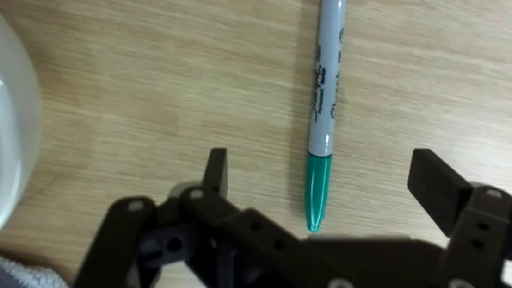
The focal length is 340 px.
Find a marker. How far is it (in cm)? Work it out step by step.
Pixel: (327, 75)
Edges: (313, 104), (336, 106)
Span in pixels = sqrt((336 - 313)**2 + (106 - 104)**2) = 23 px
True span ~ 1.1 cm
Depth = focal length * true span / span in pixels = 340 * 1.1 / 23 = 16.3 cm
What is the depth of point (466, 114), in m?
0.18
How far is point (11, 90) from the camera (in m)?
0.10
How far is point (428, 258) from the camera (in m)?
0.09
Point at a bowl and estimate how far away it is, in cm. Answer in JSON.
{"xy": [24, 97], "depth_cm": 10.9}
